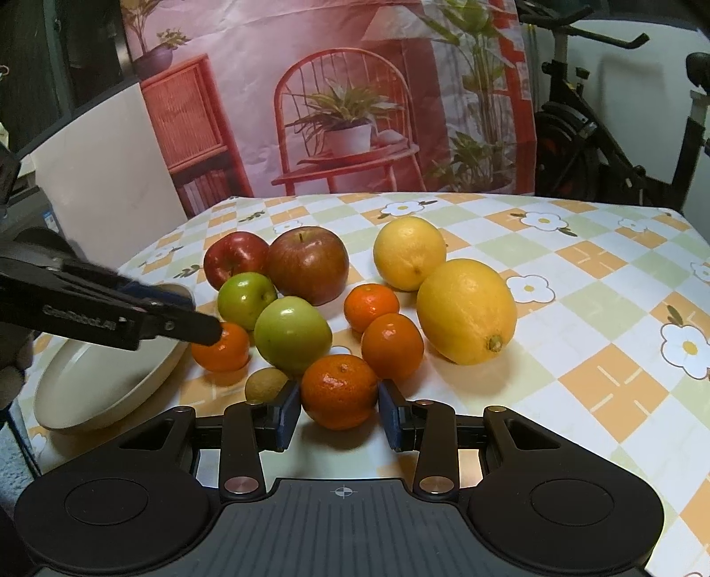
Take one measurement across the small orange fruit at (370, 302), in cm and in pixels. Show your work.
True size ≈ 3.6 cm
Opposite edges: (345, 317), (392, 290)
Apparent size = √((392 - 345)² + (317 - 290)²) = 54 px
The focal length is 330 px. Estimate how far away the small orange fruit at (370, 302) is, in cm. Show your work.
Distance = focal length × true size / apparent size = 330 × 3.6 / 54 = 22.0 cm
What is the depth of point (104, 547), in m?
0.032
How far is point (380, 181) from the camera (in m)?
0.968
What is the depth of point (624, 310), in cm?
17.6
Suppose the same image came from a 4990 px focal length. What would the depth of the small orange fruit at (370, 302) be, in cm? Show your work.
Distance = focal length × true size / apparent size = 4990 × 3.6 / 54 = 332.7 cm
